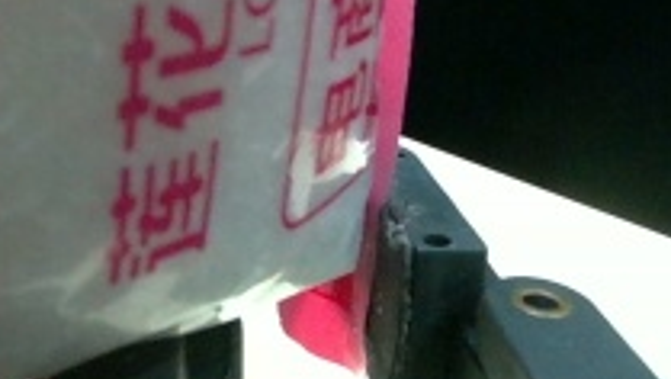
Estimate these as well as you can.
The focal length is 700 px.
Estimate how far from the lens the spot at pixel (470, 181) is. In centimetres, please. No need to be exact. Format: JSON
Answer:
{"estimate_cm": 33}
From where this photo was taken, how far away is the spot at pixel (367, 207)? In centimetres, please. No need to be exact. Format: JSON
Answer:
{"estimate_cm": 8}
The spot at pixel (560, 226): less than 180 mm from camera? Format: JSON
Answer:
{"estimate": false}
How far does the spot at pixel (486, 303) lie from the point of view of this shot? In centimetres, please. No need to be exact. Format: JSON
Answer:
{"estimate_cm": 8}
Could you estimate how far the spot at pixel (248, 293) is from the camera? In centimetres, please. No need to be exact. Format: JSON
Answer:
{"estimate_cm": 7}
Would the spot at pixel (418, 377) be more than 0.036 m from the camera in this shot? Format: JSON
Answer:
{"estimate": true}
